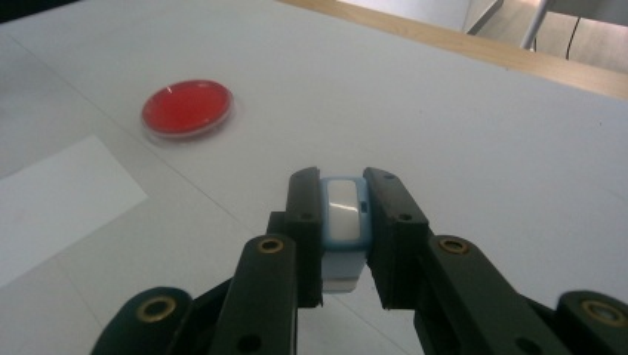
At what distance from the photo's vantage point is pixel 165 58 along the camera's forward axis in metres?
0.370

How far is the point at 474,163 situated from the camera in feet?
0.788

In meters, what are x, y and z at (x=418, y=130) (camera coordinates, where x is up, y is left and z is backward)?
(0.038, -0.087, -0.267)

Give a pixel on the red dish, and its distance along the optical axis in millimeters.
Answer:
[185, 108], 280 millimeters

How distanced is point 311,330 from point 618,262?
18.0 centimetres

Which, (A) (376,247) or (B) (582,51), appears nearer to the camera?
(A) (376,247)

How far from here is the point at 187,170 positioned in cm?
24.7

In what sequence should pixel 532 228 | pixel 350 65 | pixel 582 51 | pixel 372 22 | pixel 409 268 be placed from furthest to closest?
pixel 582 51 > pixel 372 22 > pixel 350 65 > pixel 532 228 > pixel 409 268

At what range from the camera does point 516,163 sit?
9.42 inches

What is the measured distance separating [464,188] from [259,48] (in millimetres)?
278

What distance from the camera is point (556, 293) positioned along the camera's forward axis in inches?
6.86

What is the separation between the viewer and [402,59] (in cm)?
34.6

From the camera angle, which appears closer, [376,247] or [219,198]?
[376,247]

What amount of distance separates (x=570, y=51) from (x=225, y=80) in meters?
1.797

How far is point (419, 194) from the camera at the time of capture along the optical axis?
0.732ft

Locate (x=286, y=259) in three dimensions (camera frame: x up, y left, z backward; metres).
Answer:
(-0.017, 0.005, -0.065)

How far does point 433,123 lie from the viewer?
27.3cm

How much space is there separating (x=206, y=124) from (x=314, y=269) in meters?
0.213
